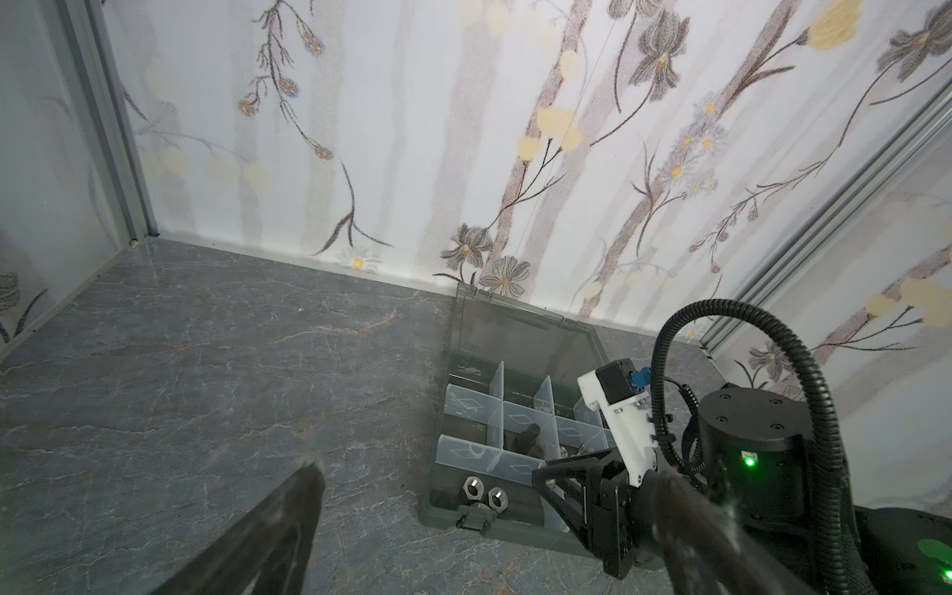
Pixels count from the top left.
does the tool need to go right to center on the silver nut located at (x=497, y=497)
yes
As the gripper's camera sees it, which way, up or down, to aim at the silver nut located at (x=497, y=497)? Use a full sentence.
Going by the hand-eye camera, the hand must shift toward the silver nut located at (x=497, y=497) down.
